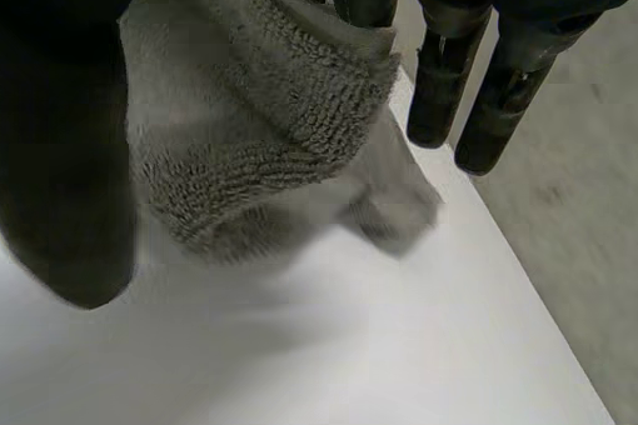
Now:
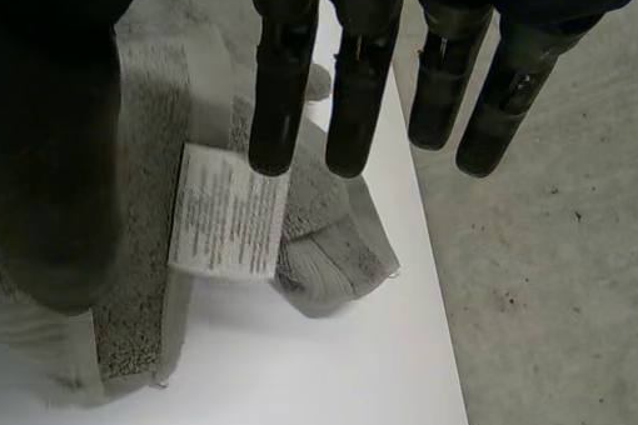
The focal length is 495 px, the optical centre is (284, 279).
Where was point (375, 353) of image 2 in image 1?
[455, 277]
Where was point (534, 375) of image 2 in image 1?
[600, 251]
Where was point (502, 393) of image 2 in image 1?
[574, 277]
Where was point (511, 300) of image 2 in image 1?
[554, 190]
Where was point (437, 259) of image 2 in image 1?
[472, 177]
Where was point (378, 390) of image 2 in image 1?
[469, 308]
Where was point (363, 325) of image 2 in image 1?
[437, 256]
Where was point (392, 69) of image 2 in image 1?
hidden
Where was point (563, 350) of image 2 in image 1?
[620, 219]
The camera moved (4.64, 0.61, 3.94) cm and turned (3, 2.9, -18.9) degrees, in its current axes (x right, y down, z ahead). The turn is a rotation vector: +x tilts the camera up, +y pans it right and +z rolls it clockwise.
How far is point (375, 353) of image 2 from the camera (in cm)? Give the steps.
In image 1: (455, 277)
Lens distortion: small
Corrected for the turn = (455, 277) rotated by (-3, -2.9, 18.9) degrees = (416, 353)
Disparity in x = 416 − 375 = 41 px
Pixels from centre = 416 − 284 = 132 px
Depth = (focal length × move right − pixels from centre × move ahead) / disparity = (495 × 4.64 − 132 × 3.94) / 41 = (2296.8 − 520.08) / 41 = 1776.72 / 41 = 43.3 cm
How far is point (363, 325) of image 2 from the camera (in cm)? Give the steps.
In image 1: (437, 256)
Lens distortion: small
Corrected for the turn = (437, 256) rotated by (-3, -2.9, 18.9) degrees = (406, 328)
Disparity in x = 406 − 363 = 43 px
Pixels from centre = 406 − 284 = 122 px
Depth = (focal length × move right − pixels from centre × move ahead) / disparity = (495 × 4.64 − 122 × 3.94) / 43 = (2296.8 − 480.68) / 43 = 1816.12 / 43 = 42.2 cm
